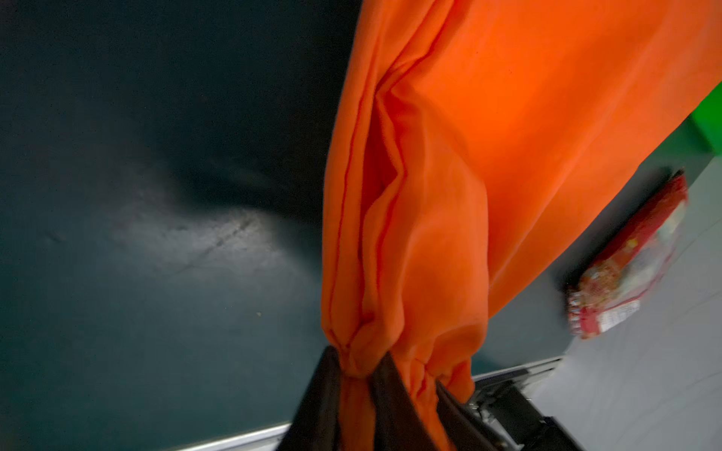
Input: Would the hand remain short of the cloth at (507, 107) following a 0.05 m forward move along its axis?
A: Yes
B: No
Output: A
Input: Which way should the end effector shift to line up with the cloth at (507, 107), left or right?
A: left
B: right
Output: B
